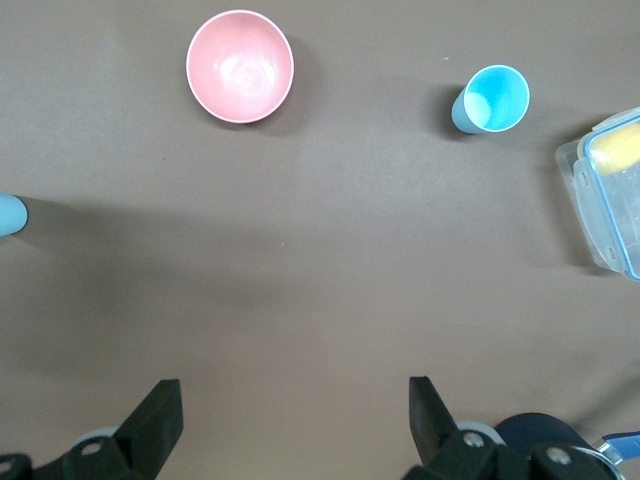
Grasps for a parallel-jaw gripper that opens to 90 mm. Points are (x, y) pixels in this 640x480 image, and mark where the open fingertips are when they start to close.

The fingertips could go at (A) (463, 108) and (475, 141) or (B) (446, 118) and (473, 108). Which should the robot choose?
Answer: B

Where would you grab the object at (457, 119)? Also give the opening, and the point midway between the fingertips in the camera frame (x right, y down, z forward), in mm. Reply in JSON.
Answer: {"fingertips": [[442, 123], [480, 108]], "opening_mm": 53, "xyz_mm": [180, -163, 500]}

